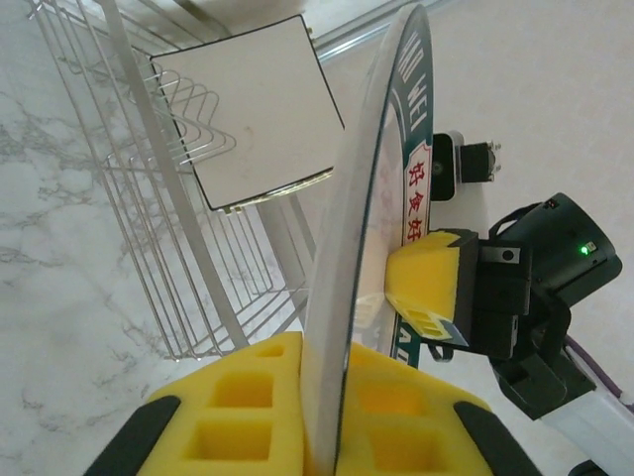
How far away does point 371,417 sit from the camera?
0.197 ft

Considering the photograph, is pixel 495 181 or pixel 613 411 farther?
pixel 495 181

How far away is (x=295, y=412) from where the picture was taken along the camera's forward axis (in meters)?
0.061

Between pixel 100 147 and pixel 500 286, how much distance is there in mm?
399

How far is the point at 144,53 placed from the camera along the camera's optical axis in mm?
508

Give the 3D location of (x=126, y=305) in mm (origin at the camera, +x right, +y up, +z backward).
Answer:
(-180, -66, -366)

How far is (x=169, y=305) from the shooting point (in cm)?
42.3

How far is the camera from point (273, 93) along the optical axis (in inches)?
20.72

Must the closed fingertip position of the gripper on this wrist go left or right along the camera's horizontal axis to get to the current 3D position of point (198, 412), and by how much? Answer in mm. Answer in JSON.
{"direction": "left", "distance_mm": 19}

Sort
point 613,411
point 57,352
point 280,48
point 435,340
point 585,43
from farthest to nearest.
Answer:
point 585,43, point 280,48, point 613,411, point 57,352, point 435,340

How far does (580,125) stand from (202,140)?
2.003ft

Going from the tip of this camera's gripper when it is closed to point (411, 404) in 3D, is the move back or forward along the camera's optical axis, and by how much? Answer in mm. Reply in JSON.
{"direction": "back", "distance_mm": 27}

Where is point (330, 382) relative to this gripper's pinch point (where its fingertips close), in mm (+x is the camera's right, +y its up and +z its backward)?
(1, 8, 39)

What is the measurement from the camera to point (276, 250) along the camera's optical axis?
0.771 metres

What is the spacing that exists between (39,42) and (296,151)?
300 mm

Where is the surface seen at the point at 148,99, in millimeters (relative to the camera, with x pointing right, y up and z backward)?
(-136, 111, -312)

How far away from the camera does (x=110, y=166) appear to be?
404mm

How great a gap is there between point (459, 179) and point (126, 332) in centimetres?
31.2

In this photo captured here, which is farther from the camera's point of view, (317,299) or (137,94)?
(137,94)

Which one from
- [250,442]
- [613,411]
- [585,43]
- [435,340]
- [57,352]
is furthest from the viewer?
[585,43]

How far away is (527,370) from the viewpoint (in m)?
0.285

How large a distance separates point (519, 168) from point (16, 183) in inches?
27.88

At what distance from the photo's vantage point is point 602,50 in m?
0.624

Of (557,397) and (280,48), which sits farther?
(280,48)

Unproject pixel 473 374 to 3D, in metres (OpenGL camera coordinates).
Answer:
(0.303, -0.266, -0.743)

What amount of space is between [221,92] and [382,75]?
48.5 cm

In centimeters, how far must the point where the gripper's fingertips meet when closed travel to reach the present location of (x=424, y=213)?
12.9
